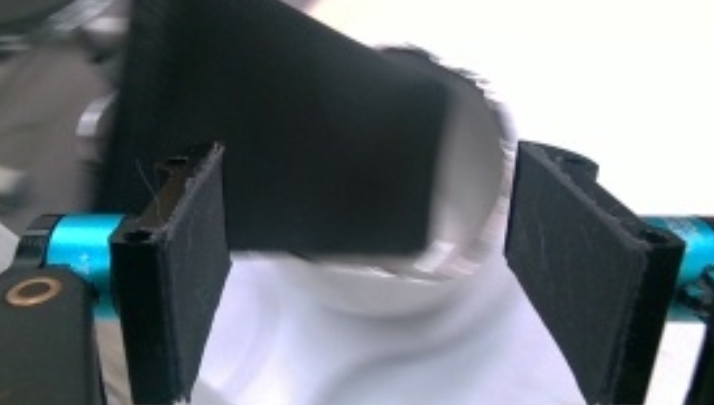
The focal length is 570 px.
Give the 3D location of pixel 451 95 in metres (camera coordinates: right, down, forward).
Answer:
(0.046, -0.053, 0.284)

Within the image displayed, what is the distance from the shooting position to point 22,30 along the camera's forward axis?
89.5 cm

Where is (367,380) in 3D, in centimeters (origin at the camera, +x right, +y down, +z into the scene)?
(0.5, 9.4, 30.5)

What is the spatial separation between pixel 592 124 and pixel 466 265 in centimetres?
16.4

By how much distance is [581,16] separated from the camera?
418 millimetres

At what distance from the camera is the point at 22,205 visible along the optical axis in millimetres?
1452

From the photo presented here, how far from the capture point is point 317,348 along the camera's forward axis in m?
0.308

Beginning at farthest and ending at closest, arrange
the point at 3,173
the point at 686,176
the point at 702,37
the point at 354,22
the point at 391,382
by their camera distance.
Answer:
the point at 3,173 → the point at 354,22 → the point at 702,37 → the point at 686,176 → the point at 391,382

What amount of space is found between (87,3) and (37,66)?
1.113m

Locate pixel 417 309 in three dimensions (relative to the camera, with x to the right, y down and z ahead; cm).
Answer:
(2.9, 5.3, 28.8)

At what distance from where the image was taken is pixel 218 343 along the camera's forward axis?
1.080 ft

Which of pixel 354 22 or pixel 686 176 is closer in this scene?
pixel 686 176

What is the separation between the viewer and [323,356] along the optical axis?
305mm

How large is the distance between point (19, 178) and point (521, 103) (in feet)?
4.738

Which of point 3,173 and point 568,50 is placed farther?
point 3,173

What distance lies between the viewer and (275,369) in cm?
30.7

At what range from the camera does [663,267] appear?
0.075 meters

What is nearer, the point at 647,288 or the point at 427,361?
the point at 647,288

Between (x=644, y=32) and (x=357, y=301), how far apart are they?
0.284m

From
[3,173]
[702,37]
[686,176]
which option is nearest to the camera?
[686,176]

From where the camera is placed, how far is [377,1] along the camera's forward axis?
48.7 centimetres

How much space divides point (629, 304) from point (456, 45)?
38.1 cm

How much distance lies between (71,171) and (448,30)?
1.333 m
